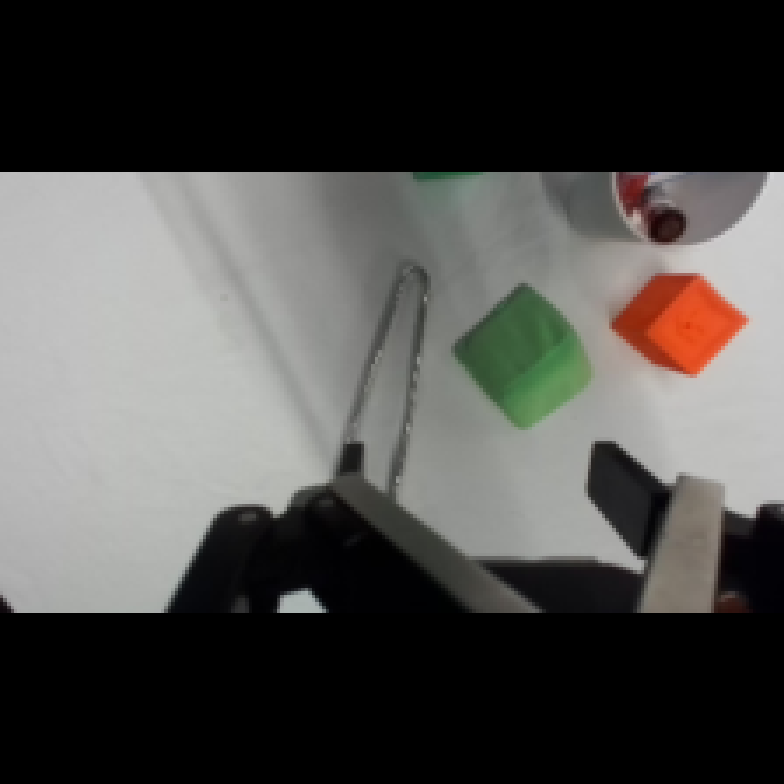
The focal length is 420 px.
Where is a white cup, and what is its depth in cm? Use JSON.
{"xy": [715, 201], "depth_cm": 28.2}
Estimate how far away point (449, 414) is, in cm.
39.5
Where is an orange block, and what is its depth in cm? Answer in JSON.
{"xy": [680, 323], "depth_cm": 32.9}
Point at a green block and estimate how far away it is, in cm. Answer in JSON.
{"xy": [530, 362], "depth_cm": 34.2}
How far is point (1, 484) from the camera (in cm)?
40.9
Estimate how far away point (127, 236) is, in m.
0.354
